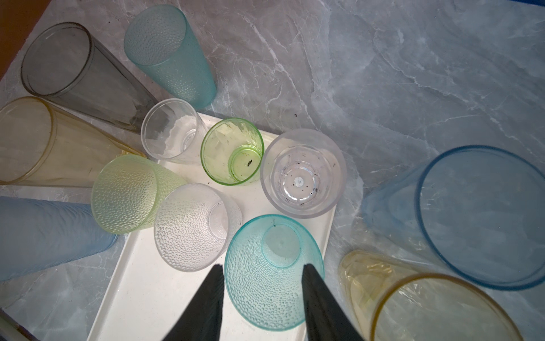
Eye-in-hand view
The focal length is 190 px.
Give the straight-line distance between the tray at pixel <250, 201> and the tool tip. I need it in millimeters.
186
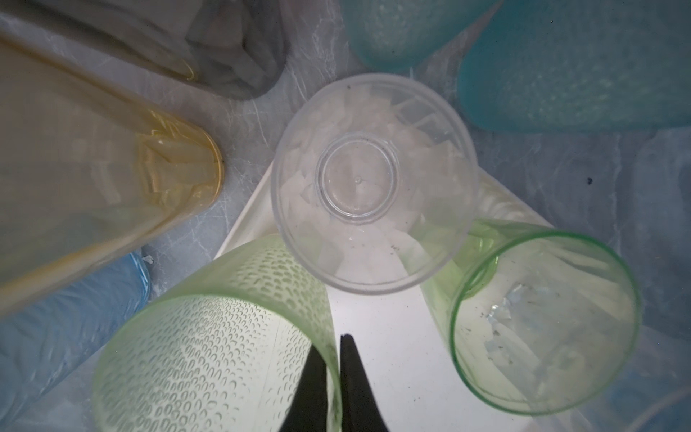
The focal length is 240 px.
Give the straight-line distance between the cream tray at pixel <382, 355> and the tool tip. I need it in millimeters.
111
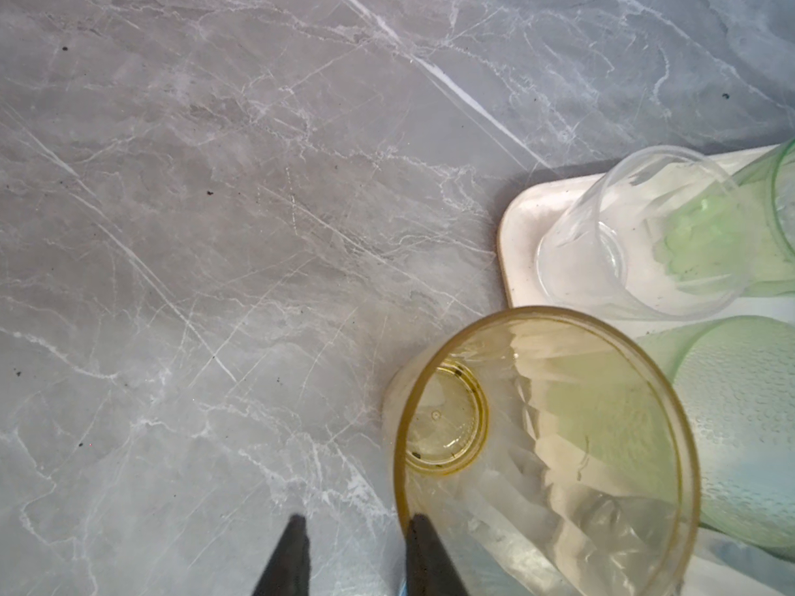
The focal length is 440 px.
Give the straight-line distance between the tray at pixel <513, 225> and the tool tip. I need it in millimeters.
211
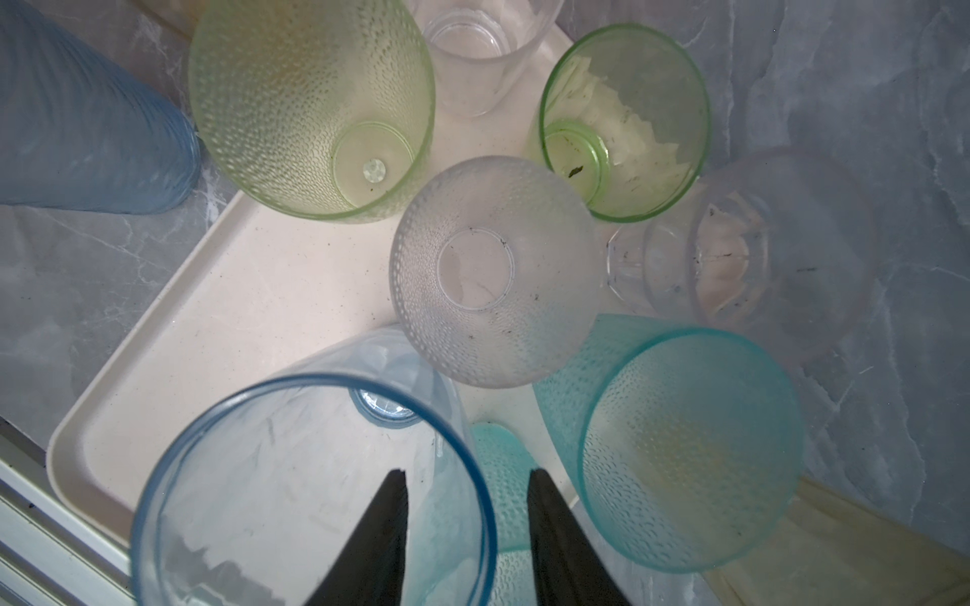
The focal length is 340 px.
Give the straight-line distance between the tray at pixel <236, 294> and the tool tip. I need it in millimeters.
187
